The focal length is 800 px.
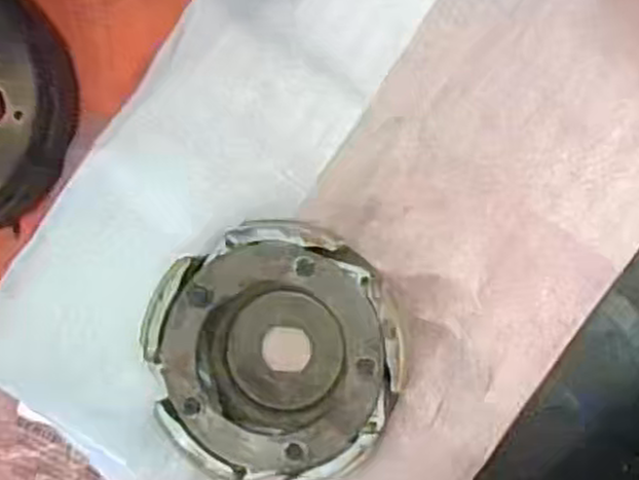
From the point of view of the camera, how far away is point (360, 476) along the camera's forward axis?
1.450ft

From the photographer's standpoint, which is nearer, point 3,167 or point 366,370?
point 366,370

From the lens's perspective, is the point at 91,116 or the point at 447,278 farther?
the point at 91,116

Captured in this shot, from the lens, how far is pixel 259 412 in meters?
0.443

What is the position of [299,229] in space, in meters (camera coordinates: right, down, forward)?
(-0.010, -0.005, 0.425)

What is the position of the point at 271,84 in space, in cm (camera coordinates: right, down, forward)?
(-2.6, -8.7, 45.3)

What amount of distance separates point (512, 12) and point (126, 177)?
0.767 feet

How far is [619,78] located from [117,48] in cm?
29.3

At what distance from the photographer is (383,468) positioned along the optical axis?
0.441m

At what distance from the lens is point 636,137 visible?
0.410m

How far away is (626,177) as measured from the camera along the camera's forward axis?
411 millimetres

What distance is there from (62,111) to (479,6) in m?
0.249

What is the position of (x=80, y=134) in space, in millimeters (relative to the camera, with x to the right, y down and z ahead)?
(-142, -63, 486)

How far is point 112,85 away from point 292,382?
211mm

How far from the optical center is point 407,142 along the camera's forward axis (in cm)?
44.4

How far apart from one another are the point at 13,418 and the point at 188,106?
21.2cm

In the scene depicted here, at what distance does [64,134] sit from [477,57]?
0.245 m

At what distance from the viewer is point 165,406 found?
44.3cm

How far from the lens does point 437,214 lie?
437 millimetres

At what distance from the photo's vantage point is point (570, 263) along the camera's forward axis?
42.0 cm

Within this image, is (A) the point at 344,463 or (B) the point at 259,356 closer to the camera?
(A) the point at 344,463
